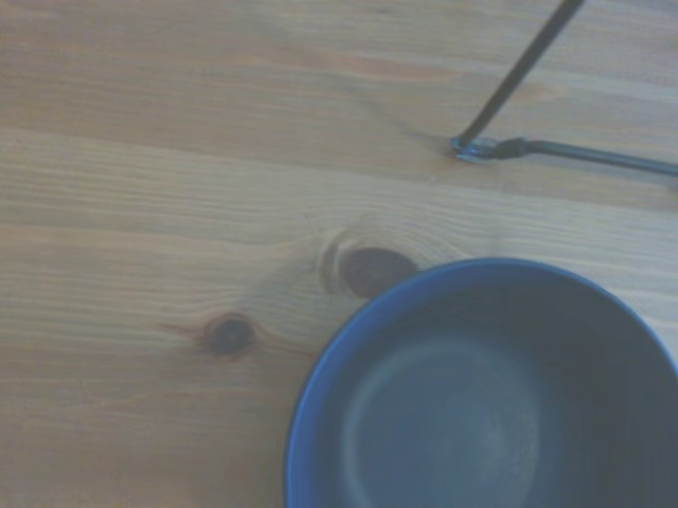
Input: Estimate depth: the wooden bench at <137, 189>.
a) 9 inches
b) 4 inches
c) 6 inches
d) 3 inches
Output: a
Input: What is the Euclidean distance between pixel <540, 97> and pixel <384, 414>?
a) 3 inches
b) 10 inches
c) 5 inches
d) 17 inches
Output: c
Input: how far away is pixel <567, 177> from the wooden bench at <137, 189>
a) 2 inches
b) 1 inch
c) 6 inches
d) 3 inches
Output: c
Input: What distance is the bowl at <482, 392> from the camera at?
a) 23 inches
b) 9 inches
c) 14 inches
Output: b
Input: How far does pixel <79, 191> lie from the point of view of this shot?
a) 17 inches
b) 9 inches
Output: b
